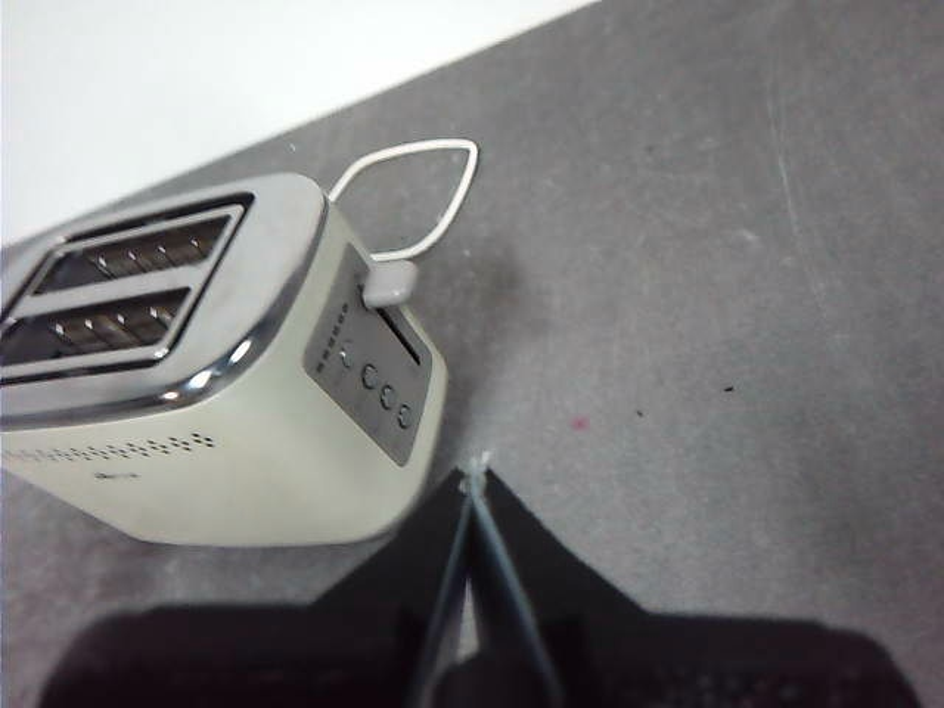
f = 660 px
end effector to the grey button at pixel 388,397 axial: 22.0 cm
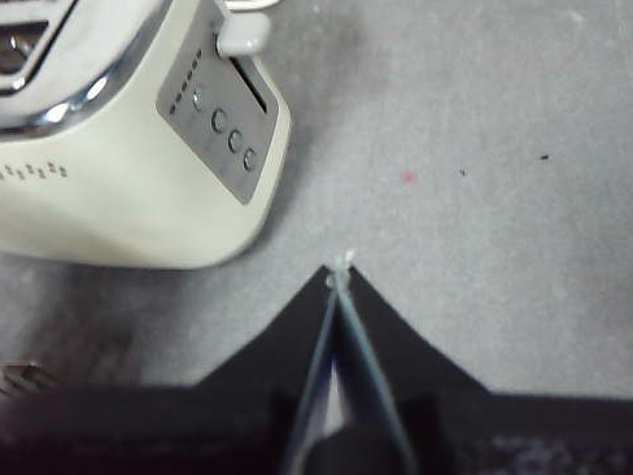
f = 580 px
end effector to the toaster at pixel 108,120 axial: 14.2 cm
